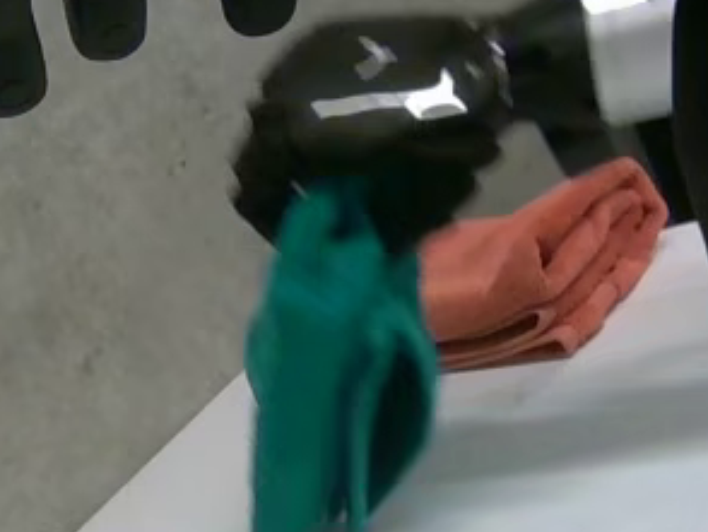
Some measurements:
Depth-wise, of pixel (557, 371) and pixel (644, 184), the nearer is pixel (557, 371).
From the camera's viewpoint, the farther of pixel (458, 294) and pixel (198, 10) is pixel (198, 10).
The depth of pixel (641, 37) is forty-one centimetres.
